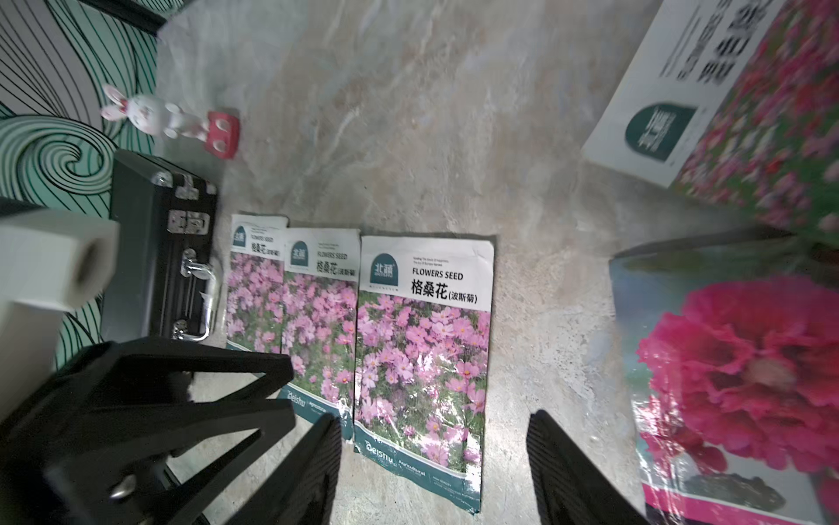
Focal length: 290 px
If the photo is trimmed a little at a time from the bottom, which of the rabbit figurine or the magenta hollyhock packet at pixel column 426, row 279 gets cut off first?
A) the magenta hollyhock packet
B) the rabbit figurine
A) the magenta hollyhock packet
Which direction, right or left, in the image should the magenta hollyhock packet at pixel column 426, row 279 be carried to place it onto the rabbit figurine?
A) left
B) right
A) left
Asked to hand over the left-hand one of the two as seen in the picture, which would you give, the rabbit figurine or the magenta hollyhock packet at pixel column 426, row 279?
A) the magenta hollyhock packet
B) the rabbit figurine
B) the rabbit figurine
If the picture loses rows of pixels from its top, does the rabbit figurine outlast the magenta hollyhock packet at pixel column 426, row 279?
A) no
B) yes
A) no
